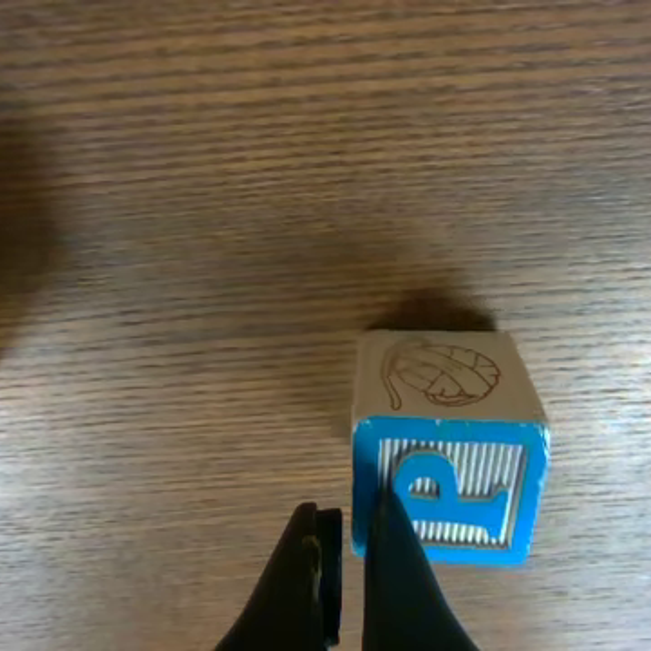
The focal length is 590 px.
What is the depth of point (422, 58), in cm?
9.4
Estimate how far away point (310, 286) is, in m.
0.111
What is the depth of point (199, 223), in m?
0.105
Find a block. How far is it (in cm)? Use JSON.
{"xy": [449, 433], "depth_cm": 9.3}
